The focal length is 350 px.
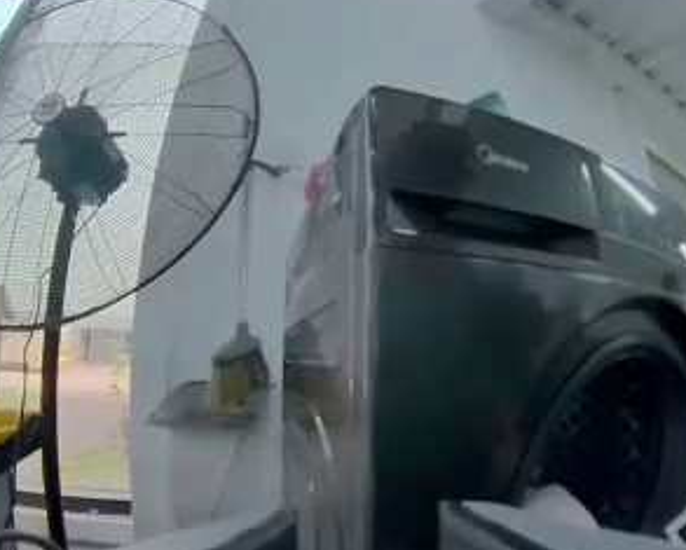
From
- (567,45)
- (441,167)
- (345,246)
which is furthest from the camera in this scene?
(567,45)

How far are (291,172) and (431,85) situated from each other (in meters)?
0.71

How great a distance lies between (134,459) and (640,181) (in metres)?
1.10

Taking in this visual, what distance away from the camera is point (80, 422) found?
99.3 cm

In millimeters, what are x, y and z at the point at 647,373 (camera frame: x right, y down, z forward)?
(345, 99, 312)

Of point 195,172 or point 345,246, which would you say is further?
point 195,172

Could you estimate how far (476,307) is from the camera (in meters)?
0.23

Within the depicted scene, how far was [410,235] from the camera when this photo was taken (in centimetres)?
22.7

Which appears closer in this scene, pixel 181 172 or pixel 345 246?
pixel 345 246

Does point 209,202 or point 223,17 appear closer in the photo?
point 209,202

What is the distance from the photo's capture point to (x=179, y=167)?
94.2 cm

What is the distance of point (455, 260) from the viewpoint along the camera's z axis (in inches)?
9.01

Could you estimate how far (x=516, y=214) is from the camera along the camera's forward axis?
250 mm

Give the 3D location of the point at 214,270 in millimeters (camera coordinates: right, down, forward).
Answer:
(-336, -18, 902)

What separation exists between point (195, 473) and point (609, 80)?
293.2 centimetres

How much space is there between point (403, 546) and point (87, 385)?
4.134ft

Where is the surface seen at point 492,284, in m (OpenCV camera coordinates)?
(0.103, 0.005, 0.232)

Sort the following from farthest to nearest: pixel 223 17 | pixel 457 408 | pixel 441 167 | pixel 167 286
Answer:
pixel 223 17 → pixel 167 286 → pixel 441 167 → pixel 457 408

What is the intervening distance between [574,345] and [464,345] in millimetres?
109

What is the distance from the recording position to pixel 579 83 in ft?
5.72

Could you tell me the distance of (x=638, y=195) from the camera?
1.033ft

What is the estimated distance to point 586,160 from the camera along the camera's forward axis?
29.3 cm

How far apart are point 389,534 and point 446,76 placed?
157.3 centimetres
